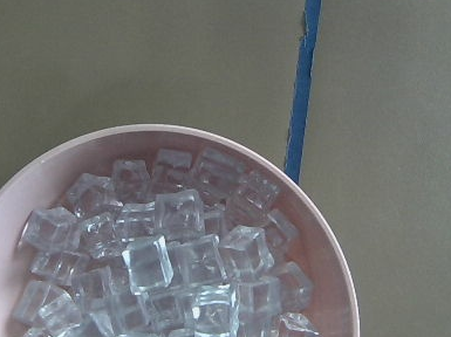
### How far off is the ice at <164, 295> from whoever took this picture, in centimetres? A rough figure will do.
31 centimetres

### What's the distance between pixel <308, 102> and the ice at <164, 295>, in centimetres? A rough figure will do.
15 centimetres

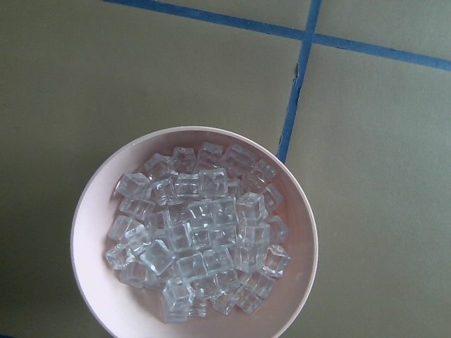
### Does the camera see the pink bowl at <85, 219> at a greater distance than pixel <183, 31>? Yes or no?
no

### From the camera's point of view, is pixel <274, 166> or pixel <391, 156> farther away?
pixel <391, 156>

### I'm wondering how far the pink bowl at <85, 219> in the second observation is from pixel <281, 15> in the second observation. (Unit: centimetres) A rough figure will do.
28 centimetres

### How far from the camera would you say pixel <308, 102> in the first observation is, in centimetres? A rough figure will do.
36 centimetres

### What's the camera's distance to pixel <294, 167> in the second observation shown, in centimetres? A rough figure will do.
36 centimetres

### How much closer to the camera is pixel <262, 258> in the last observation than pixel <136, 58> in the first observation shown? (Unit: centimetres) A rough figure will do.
5 centimetres

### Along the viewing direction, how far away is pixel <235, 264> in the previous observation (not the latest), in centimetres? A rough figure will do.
30 centimetres

